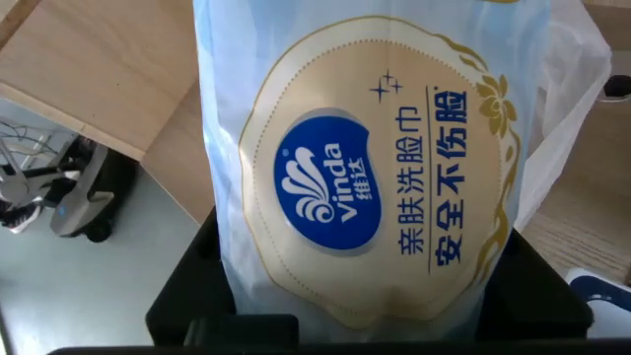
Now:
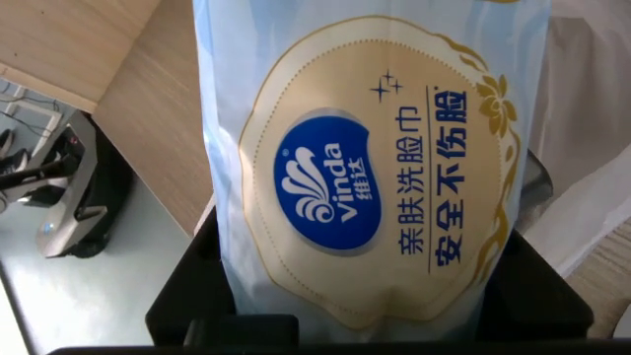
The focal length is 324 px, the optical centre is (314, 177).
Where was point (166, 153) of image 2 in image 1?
[208, 190]
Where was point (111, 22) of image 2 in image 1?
[163, 89]
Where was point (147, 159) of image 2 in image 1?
[191, 195]
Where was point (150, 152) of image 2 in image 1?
[194, 190]
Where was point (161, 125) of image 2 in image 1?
[203, 168]
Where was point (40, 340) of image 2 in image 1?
out of view
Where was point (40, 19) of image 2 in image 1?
[114, 89]
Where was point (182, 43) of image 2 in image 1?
hidden
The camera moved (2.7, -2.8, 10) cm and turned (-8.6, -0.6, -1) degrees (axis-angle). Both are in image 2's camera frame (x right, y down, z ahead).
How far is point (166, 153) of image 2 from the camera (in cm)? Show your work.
Same point in image 1: (208, 190)
Lens distortion: small
Corrected for the turn = (208, 190) rotated by (8.6, 0.6, 1) degrees = (211, 139)
Disparity in x = 211 - 166 = 45 px
Pixels from centre = 211 - 314 = -103 px
Depth = (focal length * move right - pixels from centre * move ahead) / disparity = (324 * 2.7 - (-103) * 10) / 45 = (874.8 - (-1030)) / 45 = 1904.8 / 45 = 42.3 cm
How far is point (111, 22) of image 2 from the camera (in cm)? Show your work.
Same point in image 1: (163, 89)
Lens distortion: small
Corrected for the turn = (163, 89) rotated by (8.6, 0.6, 1) degrees = (161, 32)
Disparity in x = 161 - 111 = 50 px
Pixels from centre = 161 - 314 = -153 px
Depth = (focal length * move right - pixels from centre * move ahead) / disparity = (324 * 2.7 - (-153) * 10) / 50 = (874.8 - (-1530)) / 50 = 2404.8 / 50 = 48.1 cm
